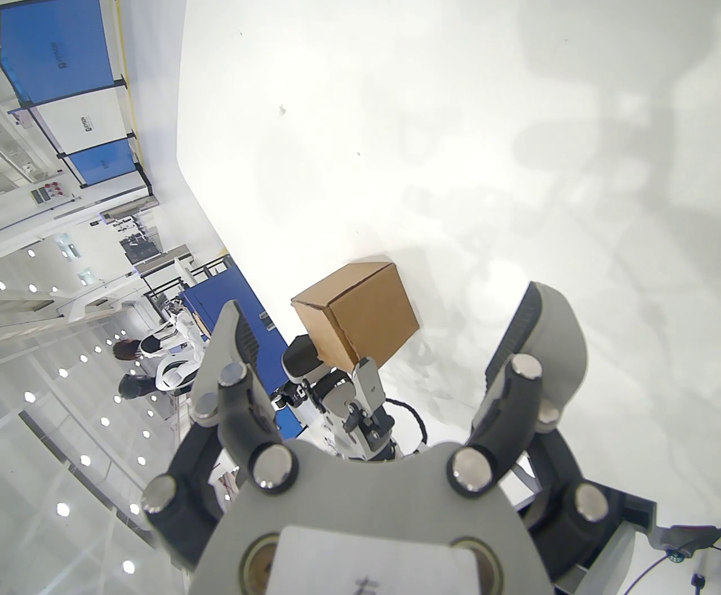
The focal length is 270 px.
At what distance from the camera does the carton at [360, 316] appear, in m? 0.240 metres
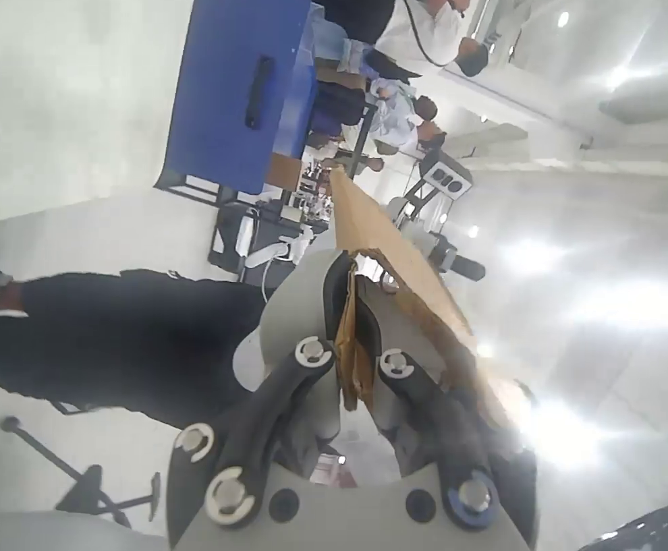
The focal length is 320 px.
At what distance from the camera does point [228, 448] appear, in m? 0.069 metres
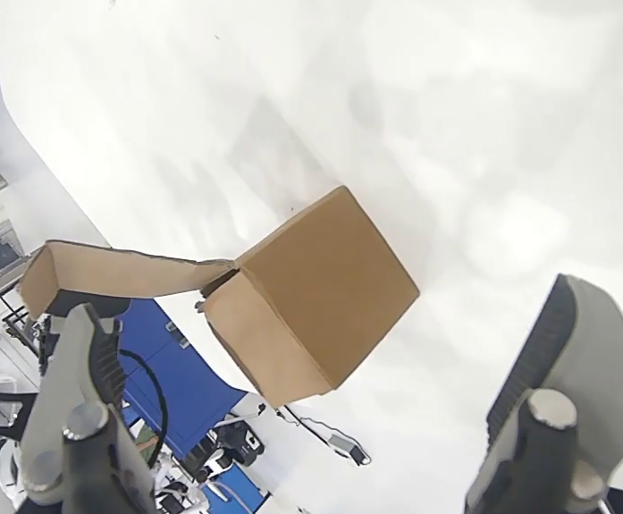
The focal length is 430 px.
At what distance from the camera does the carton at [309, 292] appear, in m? 0.216 metres
